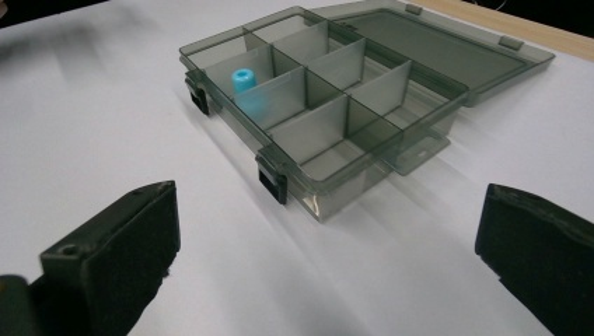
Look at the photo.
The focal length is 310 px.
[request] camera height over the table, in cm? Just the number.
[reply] 16.2
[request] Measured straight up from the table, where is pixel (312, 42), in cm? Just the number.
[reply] 2.6
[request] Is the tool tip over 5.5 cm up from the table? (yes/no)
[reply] yes
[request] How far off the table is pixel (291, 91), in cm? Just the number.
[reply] 2.5
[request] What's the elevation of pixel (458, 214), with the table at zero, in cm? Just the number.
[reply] 0.0
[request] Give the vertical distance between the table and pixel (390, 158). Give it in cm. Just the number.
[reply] 3.4
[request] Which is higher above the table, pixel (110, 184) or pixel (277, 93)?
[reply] pixel (277, 93)
